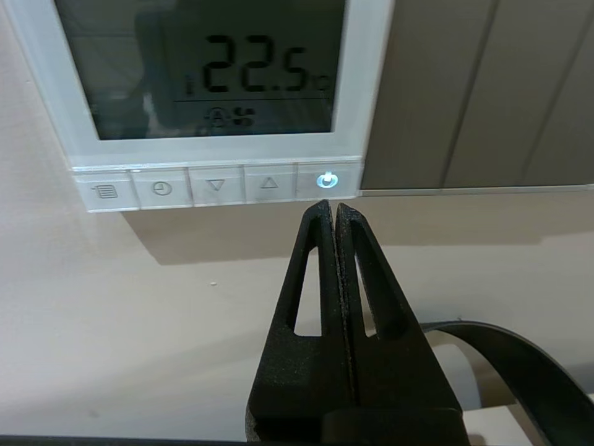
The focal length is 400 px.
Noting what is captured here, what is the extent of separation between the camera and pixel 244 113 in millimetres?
108

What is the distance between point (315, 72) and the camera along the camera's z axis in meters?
0.103

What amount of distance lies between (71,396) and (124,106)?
7.79 inches

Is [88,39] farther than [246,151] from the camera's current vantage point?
No

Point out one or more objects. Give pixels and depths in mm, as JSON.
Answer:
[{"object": "power button", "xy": [327, 181], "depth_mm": 124}, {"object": "control panel", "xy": [359, 93], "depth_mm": 107}]

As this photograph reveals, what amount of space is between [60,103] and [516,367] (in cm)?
24.3

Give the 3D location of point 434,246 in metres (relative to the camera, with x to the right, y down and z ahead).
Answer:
(0.062, 0.011, 0.180)

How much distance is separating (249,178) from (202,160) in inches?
0.58

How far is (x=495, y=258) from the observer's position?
19.2cm

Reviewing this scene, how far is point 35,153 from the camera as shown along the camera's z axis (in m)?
0.125

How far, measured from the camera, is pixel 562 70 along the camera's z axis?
11.3cm

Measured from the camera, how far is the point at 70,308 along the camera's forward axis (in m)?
0.176

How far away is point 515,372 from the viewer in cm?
22.2

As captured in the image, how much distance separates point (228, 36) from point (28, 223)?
103 mm

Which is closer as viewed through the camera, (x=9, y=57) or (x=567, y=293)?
(x=9, y=57)

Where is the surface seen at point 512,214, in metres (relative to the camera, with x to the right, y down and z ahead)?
(0.093, -0.004, 0.172)

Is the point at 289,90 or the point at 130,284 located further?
the point at 130,284

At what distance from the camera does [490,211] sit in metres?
0.169
